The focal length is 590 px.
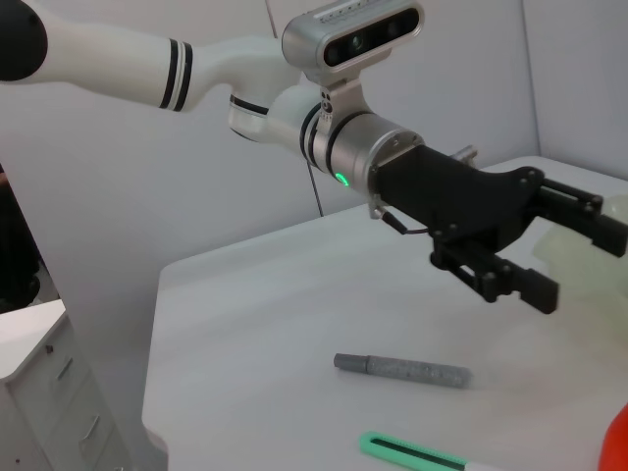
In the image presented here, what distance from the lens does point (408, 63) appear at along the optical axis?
901 millimetres

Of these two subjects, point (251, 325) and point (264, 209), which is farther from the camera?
point (264, 209)

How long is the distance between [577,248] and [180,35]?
58.7 centimetres

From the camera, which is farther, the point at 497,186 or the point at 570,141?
the point at 570,141

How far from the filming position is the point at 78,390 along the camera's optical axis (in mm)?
1442

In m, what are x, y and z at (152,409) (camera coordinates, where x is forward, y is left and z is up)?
(0.520, 0.146, -0.150)

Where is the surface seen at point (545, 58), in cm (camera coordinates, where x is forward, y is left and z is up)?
(88.2, -33.0, 26.3)

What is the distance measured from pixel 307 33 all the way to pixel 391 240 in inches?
16.35

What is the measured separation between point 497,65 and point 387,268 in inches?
17.19

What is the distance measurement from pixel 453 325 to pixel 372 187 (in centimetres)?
18.1

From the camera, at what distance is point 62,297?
88.6cm

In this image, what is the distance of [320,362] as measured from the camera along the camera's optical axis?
0.524 m

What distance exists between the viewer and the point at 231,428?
0.465m

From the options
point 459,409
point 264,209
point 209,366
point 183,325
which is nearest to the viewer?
point 459,409

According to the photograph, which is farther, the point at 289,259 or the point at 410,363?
the point at 289,259

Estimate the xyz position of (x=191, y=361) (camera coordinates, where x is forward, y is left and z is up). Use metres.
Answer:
(0.586, 0.127, -0.123)

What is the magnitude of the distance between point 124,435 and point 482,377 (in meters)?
0.733

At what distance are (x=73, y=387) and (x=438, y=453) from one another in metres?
1.263

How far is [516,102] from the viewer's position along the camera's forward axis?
951 millimetres

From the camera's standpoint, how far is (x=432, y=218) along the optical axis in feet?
1.216

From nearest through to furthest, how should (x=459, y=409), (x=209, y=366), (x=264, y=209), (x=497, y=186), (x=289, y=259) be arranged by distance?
(x=497, y=186) → (x=459, y=409) → (x=209, y=366) → (x=289, y=259) → (x=264, y=209)

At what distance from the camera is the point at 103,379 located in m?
0.943

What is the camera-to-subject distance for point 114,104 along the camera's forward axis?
0.821m
